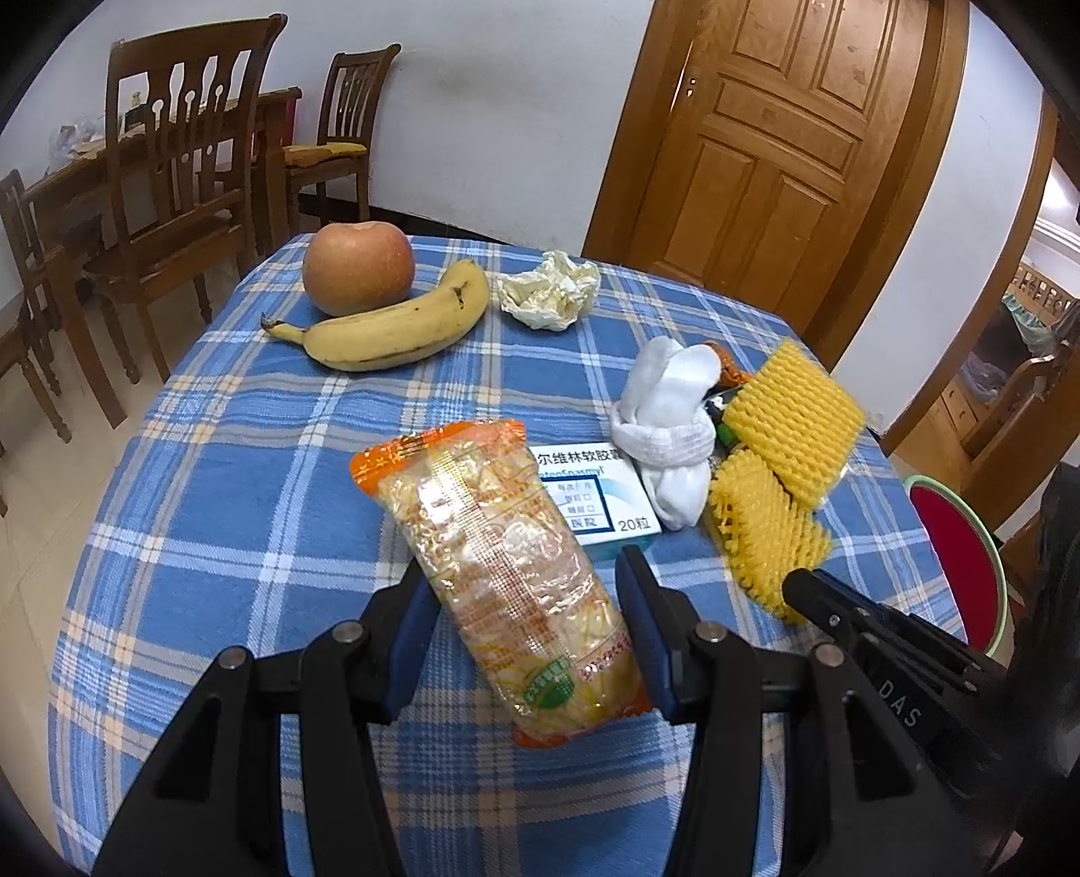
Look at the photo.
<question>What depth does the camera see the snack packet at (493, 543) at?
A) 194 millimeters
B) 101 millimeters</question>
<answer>B</answer>
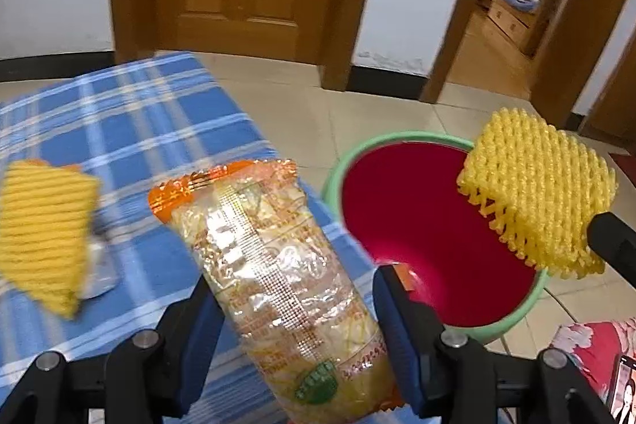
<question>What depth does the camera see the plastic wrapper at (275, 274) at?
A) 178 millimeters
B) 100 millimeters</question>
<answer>B</answer>
